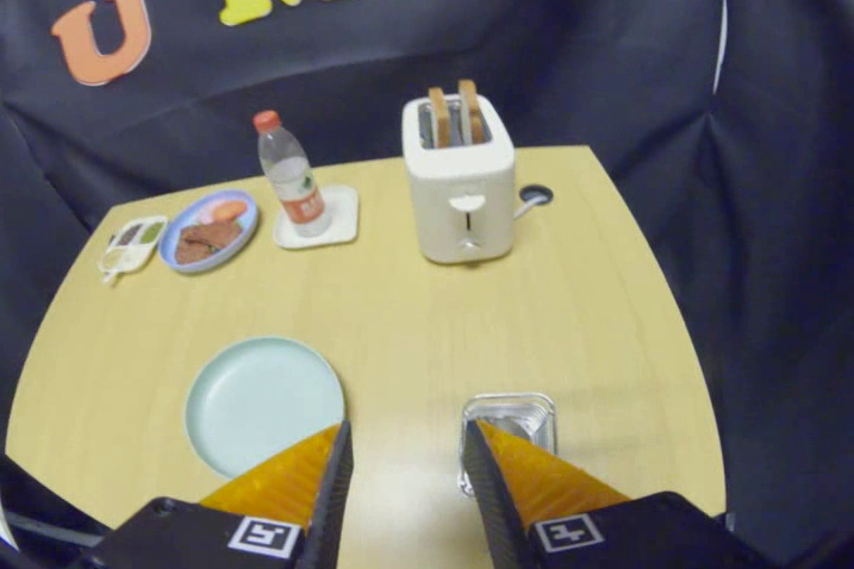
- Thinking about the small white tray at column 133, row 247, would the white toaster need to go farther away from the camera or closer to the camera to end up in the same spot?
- Farther.
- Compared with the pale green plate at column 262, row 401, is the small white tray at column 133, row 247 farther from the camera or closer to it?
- Farther.
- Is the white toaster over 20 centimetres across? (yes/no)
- No.
